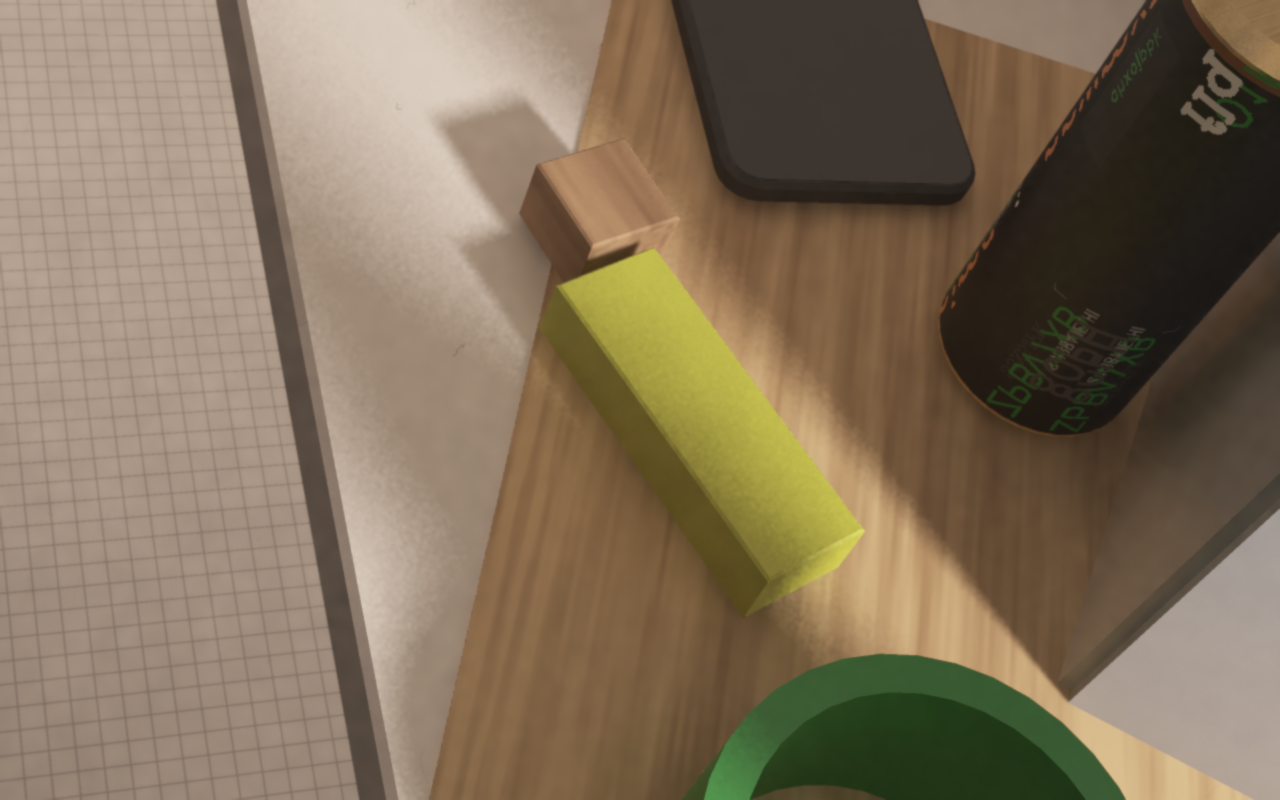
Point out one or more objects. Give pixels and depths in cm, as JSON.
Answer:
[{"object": "block", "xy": [699, 430], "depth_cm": 43.2}]

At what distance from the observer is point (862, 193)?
503 millimetres

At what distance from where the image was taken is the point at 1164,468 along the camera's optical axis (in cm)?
44.8

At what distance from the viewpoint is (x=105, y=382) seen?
1145 mm

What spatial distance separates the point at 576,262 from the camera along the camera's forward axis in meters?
0.459

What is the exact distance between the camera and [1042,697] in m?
0.441

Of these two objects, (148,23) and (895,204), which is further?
(148,23)

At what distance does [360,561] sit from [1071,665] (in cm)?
16.2

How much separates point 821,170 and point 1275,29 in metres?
0.145

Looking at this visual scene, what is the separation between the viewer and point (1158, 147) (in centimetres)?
40.1

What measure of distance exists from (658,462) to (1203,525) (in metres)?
0.118

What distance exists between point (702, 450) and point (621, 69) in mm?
130

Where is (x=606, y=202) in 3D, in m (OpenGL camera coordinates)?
(-0.008, 0.047, -0.458)

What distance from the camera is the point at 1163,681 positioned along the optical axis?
42.2 centimetres

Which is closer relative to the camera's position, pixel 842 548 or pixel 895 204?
pixel 842 548

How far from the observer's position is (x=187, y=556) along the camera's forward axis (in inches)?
43.27

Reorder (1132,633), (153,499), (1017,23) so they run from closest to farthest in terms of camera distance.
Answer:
(1132,633) < (1017,23) < (153,499)

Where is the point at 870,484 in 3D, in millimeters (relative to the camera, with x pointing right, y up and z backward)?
(55, -20, -460)
